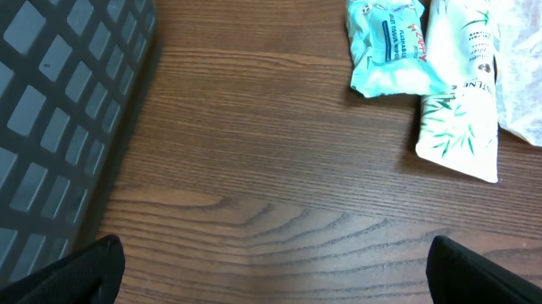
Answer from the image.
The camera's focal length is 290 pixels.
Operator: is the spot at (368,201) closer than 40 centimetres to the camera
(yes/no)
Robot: yes
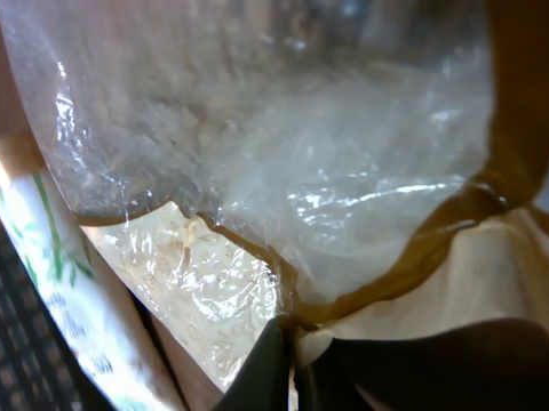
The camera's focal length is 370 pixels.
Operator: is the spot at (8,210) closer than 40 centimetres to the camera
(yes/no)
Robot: yes
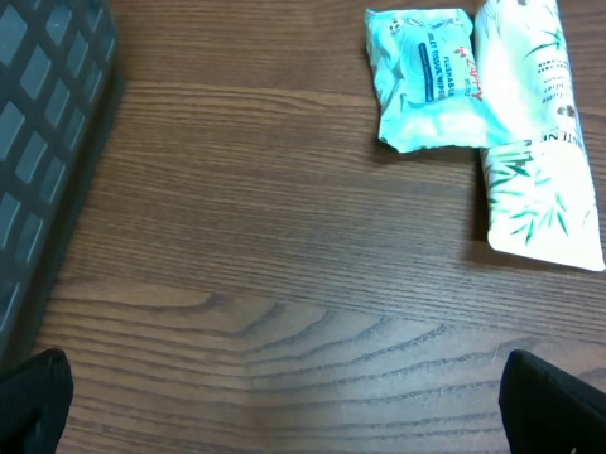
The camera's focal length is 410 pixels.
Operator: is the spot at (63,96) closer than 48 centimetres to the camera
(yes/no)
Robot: yes
